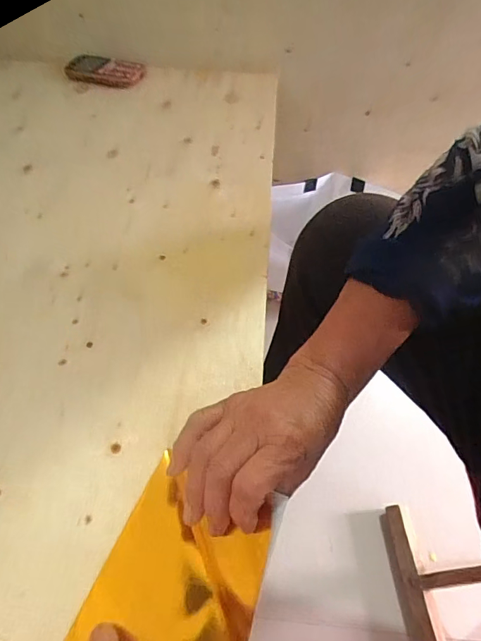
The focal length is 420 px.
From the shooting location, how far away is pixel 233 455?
264 millimetres

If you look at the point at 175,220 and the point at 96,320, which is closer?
the point at 96,320

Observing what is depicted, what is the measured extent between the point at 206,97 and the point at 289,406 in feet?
2.066

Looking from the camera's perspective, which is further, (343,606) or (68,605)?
(343,606)

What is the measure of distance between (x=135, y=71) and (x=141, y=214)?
15.23 inches

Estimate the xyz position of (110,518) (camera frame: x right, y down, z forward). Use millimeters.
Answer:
(-95, 145, 305)

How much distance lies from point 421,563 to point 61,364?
1.963 feet

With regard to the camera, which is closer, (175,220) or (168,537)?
(168,537)

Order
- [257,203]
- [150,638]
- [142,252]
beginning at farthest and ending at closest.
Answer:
[257,203] → [142,252] → [150,638]

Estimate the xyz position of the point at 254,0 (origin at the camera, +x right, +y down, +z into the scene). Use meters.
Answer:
(0.021, -0.482, 0.627)

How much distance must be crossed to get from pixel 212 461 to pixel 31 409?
186 mm

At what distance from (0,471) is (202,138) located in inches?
20.04

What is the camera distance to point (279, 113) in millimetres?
819

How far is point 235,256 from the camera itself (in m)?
0.478

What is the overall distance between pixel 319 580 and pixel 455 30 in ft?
3.084

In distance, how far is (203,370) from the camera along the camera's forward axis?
0.379 metres

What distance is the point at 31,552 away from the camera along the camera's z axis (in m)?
0.295

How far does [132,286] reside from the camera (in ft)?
1.432

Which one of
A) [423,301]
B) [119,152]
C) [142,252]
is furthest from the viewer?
[119,152]

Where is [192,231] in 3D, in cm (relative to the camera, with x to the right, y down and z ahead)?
(-5.7, -10.6, 49.5)

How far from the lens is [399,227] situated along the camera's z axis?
1.039 ft

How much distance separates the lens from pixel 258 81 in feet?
2.528

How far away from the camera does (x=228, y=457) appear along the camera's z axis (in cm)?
26.4
